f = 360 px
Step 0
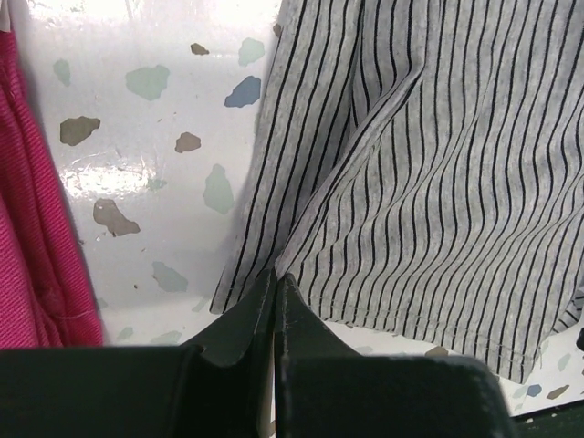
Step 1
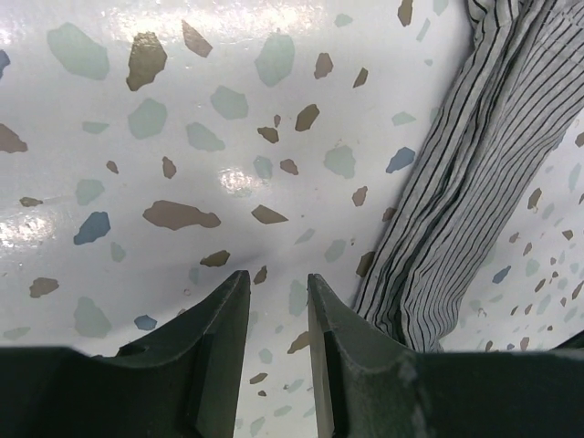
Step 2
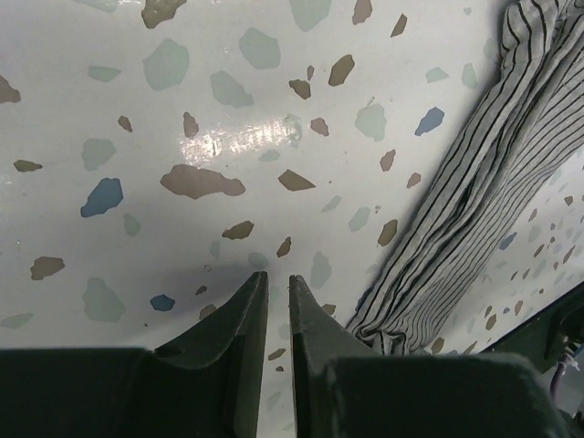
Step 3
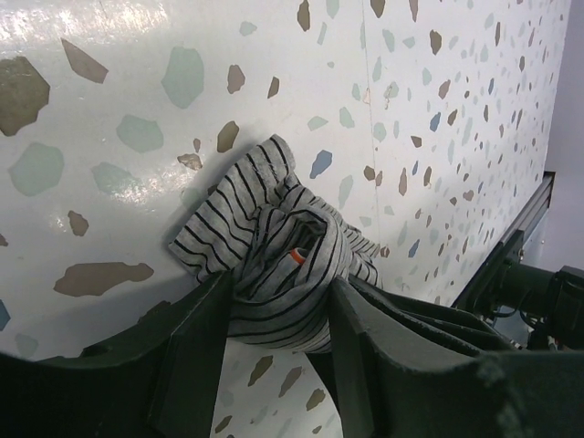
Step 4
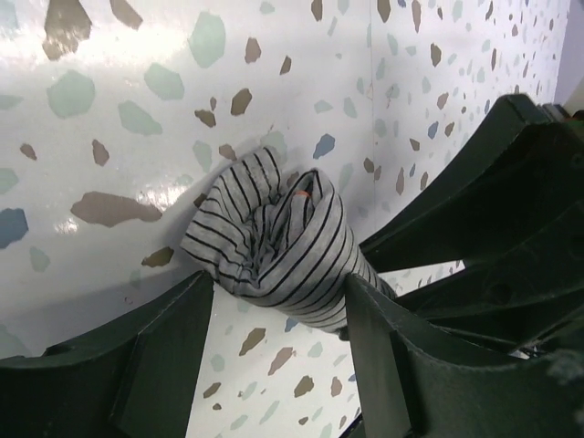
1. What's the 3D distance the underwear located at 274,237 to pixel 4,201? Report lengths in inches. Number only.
3.7
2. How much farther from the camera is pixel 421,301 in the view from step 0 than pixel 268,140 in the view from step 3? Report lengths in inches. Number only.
1.7
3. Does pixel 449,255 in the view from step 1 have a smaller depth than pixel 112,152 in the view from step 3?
No
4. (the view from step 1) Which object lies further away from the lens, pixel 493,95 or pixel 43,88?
pixel 493,95
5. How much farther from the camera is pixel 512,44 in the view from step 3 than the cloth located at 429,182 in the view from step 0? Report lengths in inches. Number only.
7.8
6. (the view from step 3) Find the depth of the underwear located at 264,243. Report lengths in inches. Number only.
5.8
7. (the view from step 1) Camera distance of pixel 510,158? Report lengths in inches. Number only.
8.4
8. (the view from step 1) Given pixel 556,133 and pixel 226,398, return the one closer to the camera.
pixel 226,398
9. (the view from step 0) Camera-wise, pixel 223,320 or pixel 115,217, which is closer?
pixel 223,320
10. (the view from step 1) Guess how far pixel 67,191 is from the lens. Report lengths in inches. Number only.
5.0
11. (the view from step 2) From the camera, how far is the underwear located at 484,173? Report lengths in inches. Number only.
7.5
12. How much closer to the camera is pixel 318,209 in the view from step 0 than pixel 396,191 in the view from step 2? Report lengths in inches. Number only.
1.3
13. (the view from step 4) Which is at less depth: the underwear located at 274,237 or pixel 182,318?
pixel 182,318
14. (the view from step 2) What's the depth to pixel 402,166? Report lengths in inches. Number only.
7.0
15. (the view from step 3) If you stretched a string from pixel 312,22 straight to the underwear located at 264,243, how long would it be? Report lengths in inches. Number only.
4.1
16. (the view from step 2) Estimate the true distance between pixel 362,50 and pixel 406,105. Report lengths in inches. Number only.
1.4
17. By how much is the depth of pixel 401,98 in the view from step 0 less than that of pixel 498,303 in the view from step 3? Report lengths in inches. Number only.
13.3
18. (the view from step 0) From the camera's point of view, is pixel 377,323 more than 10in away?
No
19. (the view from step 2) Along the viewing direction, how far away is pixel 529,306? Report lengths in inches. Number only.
13.6
